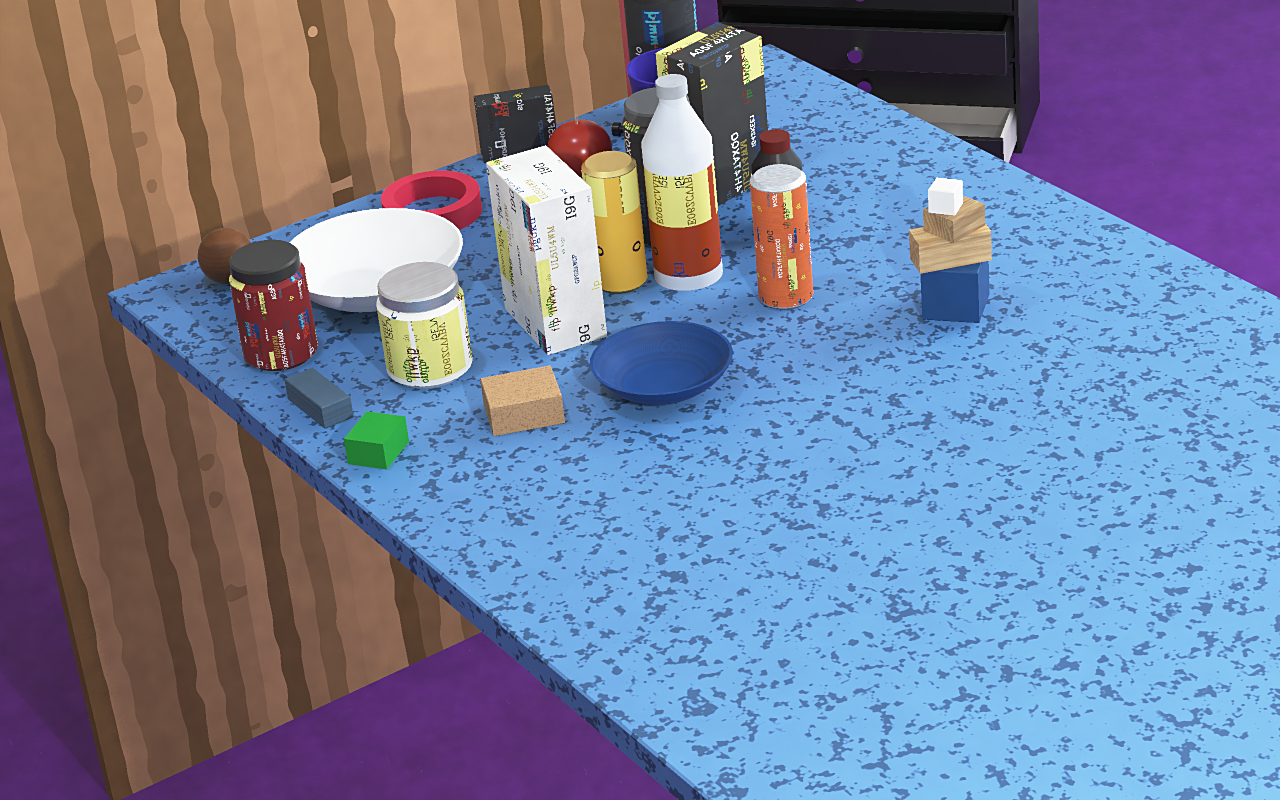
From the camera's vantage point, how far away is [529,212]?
2.65 m

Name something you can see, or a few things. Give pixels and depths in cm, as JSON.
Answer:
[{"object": "bowl", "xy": [370, 252], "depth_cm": 291.3}, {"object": "box", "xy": [547, 249], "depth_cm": 267.2}]

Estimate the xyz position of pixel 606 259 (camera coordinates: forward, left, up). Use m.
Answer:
(2.794, 0.033, 0.137)

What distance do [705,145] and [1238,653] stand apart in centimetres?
78.3

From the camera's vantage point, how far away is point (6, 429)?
4.41 m

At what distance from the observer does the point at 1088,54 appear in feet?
17.09

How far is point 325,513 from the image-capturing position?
361.8 cm

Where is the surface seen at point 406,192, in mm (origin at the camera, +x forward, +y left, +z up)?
(3014, 245, 218)

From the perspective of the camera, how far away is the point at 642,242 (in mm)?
2803

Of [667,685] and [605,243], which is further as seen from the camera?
[605,243]

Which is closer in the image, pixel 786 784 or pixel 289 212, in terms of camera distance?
pixel 786 784

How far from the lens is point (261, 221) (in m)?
3.39

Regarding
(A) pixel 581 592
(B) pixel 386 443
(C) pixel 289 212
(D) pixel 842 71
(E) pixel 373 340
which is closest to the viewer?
(A) pixel 581 592

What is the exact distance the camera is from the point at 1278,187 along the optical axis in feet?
15.47

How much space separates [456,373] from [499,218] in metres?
0.16

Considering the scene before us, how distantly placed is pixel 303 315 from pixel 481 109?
42.6 centimetres

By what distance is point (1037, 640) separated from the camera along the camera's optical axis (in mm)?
2277

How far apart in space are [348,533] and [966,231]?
123.3 centimetres
